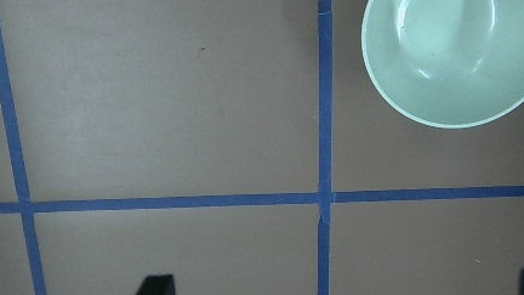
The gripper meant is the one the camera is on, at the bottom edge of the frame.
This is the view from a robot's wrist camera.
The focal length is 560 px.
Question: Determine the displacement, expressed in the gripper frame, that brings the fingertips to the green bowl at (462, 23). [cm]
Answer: right: 10.9, up: 7.1, forward: 27.7

